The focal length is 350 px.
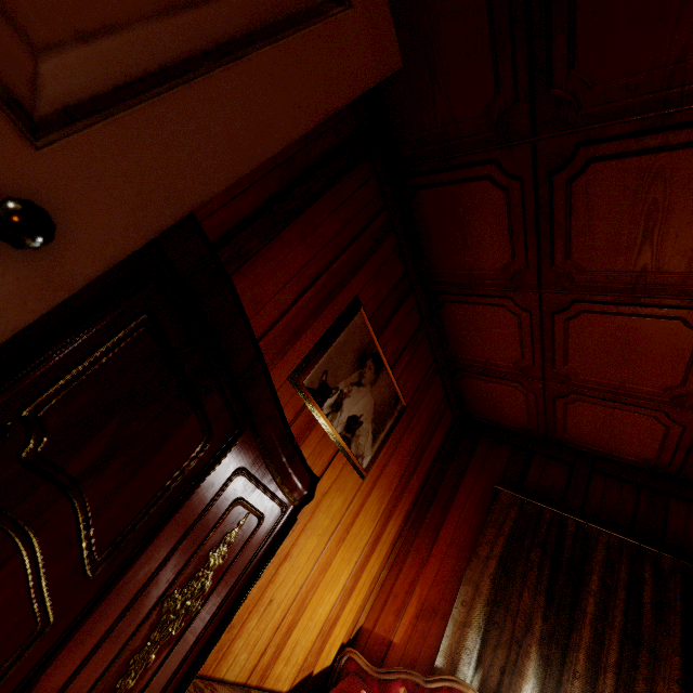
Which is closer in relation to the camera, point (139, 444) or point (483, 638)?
point (139, 444)

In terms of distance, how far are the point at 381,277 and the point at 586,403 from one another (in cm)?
173

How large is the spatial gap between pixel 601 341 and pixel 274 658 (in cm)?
259

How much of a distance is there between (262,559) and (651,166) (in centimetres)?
201

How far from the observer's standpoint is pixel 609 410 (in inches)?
94.3

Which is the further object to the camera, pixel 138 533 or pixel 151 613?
pixel 151 613

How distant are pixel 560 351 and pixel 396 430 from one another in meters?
1.22

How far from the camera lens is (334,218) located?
5.72ft

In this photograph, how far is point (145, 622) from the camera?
2.56ft

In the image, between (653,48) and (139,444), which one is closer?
(139,444)

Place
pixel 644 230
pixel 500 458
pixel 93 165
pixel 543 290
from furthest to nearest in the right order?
pixel 500 458
pixel 543 290
pixel 644 230
pixel 93 165

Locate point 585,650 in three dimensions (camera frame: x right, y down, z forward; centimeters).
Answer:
(140, 178, 204)

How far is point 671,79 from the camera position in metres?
1.18

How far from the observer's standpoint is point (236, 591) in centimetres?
97

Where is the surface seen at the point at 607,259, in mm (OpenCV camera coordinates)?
(1286, -429, 1704)

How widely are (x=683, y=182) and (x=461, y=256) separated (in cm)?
101

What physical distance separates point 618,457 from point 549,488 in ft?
1.84

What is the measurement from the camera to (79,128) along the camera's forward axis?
17.1 inches

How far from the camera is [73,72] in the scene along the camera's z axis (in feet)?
1.39

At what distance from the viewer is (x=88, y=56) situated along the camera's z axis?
430 millimetres

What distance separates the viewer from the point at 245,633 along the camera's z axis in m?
1.72

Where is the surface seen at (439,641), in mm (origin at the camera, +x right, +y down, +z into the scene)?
(639, 2036, 2391)

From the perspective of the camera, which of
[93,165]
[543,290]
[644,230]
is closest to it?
[93,165]
